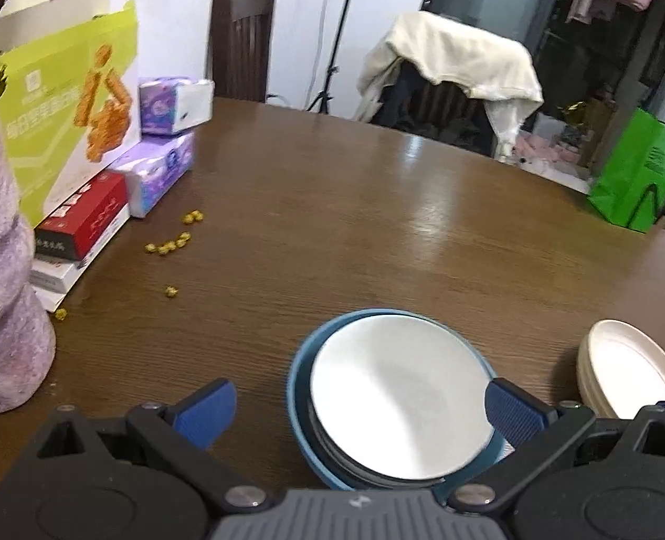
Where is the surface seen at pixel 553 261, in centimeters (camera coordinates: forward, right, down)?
(53.7, 34.0, -1.7)

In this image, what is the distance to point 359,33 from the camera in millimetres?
1603

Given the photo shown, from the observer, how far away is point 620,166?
69.7 centimetres

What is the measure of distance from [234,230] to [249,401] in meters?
0.213

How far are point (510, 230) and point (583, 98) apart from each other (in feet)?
13.173

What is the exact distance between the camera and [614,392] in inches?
13.47

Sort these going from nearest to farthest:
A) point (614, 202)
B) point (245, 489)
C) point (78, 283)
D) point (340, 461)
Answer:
point (245, 489)
point (340, 461)
point (78, 283)
point (614, 202)

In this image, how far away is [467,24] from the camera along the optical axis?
174.9 centimetres

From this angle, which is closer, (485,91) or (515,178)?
(515,178)

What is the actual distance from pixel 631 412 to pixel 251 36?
1172 millimetres

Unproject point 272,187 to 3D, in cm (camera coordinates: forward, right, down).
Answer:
(52.0, -8.2, -11.1)

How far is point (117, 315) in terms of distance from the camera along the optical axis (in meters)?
0.321

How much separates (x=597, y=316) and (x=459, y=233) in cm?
23.6

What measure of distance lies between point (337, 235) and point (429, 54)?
112.5 centimetres

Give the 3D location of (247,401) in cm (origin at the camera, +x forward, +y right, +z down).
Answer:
(29.1, -6.8, 10.2)

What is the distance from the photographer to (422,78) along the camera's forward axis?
1318 mm

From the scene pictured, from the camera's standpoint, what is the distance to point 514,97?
130.5cm

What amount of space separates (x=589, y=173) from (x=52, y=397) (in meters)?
4.315

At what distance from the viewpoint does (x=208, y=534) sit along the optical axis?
48 mm

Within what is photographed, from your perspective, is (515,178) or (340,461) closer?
(340,461)

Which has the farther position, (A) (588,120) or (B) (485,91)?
(A) (588,120)

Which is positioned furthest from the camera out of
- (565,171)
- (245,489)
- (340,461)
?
(565,171)

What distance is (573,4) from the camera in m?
2.208
